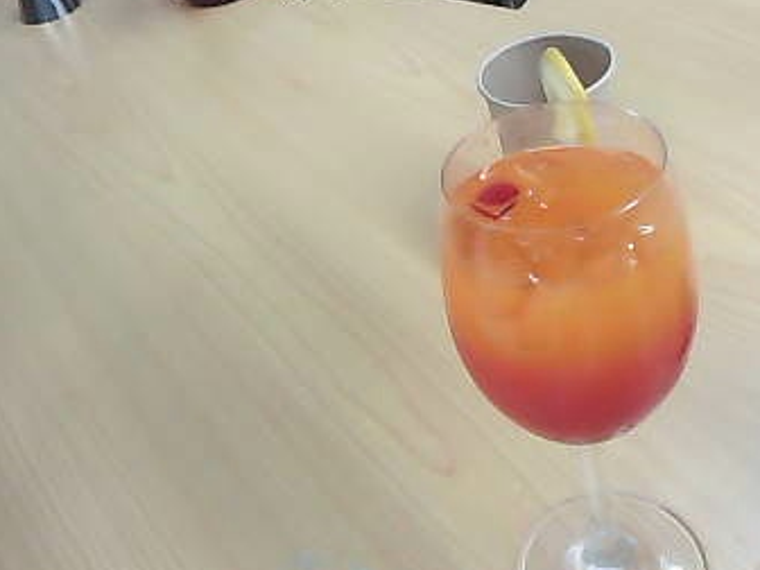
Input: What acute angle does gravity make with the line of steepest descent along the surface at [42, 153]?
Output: Approx. 90°
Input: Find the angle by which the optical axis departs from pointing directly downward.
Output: Approx. 51°
